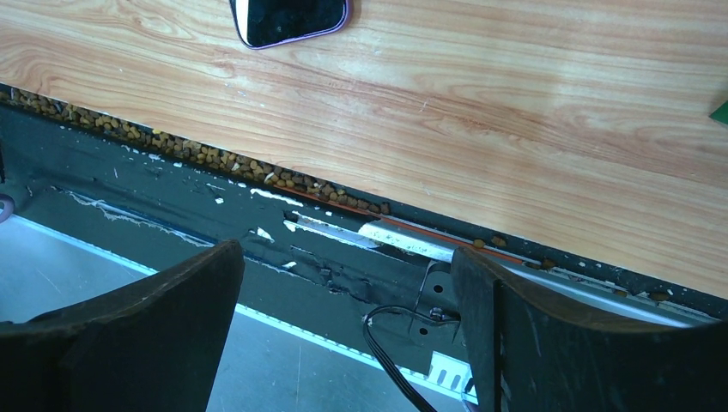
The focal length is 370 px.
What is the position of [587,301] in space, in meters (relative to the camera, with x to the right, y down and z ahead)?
(0.139, 0.060, 0.223)

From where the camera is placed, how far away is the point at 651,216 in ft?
0.634

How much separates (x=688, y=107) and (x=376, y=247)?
184 mm

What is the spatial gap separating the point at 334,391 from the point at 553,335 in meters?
0.307

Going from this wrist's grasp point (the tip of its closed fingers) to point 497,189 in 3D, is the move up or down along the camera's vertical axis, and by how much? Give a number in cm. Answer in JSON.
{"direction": "up", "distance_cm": 2.6}

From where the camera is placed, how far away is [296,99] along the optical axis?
231 mm

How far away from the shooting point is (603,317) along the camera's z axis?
73 mm

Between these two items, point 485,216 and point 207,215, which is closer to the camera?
point 485,216

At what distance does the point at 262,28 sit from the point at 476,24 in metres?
0.117

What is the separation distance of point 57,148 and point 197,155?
5.66 inches

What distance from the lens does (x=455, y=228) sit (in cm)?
24.3

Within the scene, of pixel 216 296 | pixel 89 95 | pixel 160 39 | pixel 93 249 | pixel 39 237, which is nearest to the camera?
pixel 216 296

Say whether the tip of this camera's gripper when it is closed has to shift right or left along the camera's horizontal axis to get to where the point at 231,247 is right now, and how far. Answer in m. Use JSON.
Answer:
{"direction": "left", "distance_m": 0.042}

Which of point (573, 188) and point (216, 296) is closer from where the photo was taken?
point (216, 296)

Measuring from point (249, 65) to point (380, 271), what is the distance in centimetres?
16.4

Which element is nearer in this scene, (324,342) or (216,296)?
(216,296)

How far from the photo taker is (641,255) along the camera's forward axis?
0.665ft

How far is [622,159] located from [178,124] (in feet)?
0.927

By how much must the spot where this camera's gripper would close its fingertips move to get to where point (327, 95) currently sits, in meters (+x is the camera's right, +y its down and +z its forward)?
(-0.014, -0.084, 0.075)

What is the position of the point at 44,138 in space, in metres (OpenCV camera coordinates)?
(-0.282, -0.058, 0.325)

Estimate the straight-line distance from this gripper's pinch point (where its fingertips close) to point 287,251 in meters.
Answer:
0.146

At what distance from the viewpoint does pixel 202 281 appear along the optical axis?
0.366 ft

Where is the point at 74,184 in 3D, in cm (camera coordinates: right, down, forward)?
(-26.3, -1.8, 33.5)

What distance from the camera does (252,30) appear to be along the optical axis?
21.0 centimetres

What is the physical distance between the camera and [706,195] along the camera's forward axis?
0.182 metres

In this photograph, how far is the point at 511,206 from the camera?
21.5 cm

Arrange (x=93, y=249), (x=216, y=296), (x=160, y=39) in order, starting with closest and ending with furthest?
(x=216, y=296) → (x=160, y=39) → (x=93, y=249)
